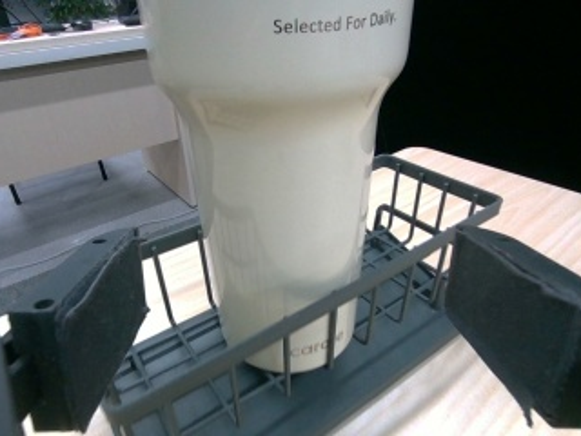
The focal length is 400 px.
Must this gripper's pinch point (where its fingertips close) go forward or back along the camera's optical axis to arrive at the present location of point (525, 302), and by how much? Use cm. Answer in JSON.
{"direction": "back", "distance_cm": 3.7}

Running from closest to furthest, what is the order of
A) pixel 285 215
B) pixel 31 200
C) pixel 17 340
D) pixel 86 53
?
1. pixel 17 340
2. pixel 285 215
3. pixel 86 53
4. pixel 31 200

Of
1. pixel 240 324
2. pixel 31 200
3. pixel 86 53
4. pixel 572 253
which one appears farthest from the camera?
pixel 31 200

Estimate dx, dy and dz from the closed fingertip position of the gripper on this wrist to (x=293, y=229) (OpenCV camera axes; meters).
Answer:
(-0.001, -0.003, 0.042)

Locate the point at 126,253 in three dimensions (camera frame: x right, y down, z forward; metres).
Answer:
(-0.038, 0.008, 0.089)

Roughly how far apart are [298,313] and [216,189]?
0.198 ft

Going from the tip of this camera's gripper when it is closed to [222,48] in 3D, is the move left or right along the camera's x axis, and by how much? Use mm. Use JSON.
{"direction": "left", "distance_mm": 23}

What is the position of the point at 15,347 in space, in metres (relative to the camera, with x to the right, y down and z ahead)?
(-0.046, 0.022, 0.062)

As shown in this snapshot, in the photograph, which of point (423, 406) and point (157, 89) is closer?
point (423, 406)

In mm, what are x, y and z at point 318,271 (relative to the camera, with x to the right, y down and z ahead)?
(12, 23, 168)

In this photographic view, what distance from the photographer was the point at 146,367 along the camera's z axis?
0.224m

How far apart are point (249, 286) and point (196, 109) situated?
7.8 centimetres

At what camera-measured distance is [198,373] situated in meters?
0.140

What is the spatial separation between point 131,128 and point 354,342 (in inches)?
56.49

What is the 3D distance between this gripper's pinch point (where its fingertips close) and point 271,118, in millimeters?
45

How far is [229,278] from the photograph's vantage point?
178 millimetres

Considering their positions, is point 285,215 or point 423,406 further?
point 423,406

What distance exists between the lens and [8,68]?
1141 mm

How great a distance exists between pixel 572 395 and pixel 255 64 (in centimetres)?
10.8

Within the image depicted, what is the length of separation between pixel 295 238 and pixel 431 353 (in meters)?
0.161

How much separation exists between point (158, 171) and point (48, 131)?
2.434ft

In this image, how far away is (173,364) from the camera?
22.6 centimetres

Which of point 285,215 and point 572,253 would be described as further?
point 572,253

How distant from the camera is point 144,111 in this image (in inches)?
57.74

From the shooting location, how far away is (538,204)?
0.428 metres

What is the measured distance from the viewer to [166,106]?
1.511 metres

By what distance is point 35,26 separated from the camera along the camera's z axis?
1304mm
